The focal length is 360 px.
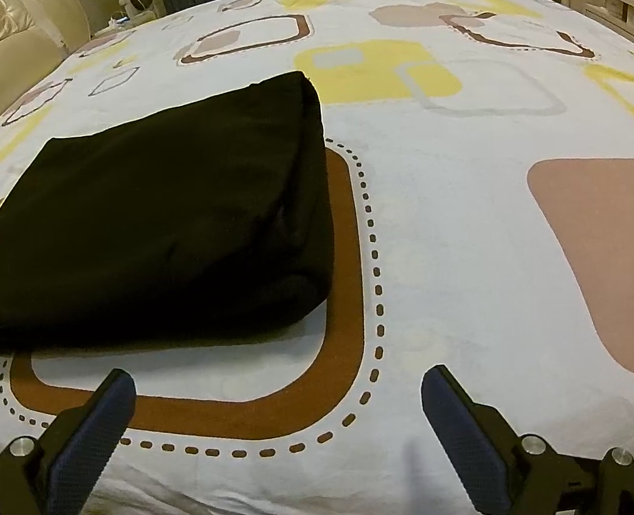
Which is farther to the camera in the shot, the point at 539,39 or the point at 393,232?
the point at 539,39

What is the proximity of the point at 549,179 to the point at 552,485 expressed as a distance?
0.232m

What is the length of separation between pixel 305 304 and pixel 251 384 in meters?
0.047

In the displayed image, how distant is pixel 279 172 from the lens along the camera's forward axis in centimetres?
18.0

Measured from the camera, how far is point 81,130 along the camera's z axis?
1.465ft

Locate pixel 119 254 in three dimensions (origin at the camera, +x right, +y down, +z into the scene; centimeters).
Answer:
(-10.2, -0.2, 16.8)

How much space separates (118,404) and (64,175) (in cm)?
23.1

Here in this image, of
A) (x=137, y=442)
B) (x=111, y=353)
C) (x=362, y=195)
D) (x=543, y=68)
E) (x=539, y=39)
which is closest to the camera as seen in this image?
(x=137, y=442)

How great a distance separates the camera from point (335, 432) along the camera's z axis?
142mm

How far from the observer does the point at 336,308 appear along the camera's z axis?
183mm

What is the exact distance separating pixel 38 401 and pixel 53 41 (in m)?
1.707

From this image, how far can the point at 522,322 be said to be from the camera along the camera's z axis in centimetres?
16.0

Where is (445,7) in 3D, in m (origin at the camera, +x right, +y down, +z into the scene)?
(0.280, -0.514, 0.583)

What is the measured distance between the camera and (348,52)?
434 millimetres

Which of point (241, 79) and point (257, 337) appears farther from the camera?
point (241, 79)

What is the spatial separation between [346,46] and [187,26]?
69.1cm

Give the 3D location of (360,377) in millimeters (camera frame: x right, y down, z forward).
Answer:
(21, 54, 157)

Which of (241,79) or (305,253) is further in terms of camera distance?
(241,79)

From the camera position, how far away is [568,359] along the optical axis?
0.465 feet

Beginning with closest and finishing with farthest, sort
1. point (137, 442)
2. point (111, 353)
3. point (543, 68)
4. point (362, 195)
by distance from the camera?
point (137, 442) → point (111, 353) → point (362, 195) → point (543, 68)

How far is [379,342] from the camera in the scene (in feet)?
0.549

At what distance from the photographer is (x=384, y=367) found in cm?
15.9
